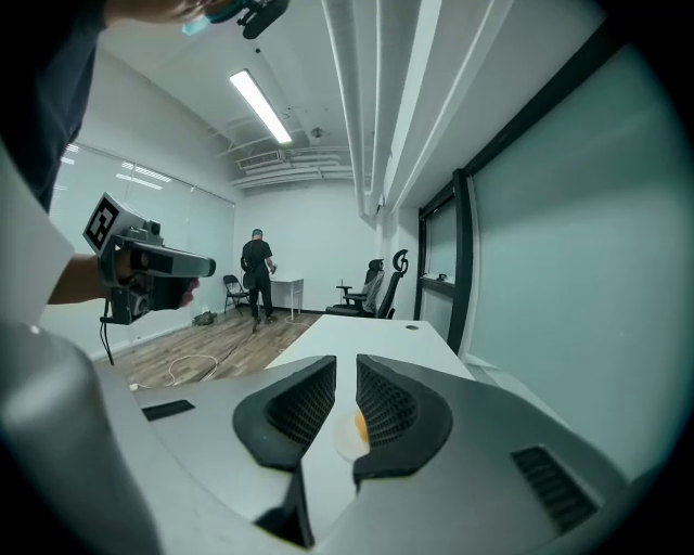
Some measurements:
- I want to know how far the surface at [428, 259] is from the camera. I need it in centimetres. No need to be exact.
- Its depth is about 186 centimetres.
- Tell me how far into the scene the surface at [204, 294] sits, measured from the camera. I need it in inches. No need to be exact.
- 97 inches.
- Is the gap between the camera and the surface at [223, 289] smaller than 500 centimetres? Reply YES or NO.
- YES.
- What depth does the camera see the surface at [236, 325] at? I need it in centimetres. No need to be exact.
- The depth is 239 centimetres.
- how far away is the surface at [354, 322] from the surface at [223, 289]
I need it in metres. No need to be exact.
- Roughly 3.36 metres in a straight line.
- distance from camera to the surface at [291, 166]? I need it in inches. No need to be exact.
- Approximately 104 inches.
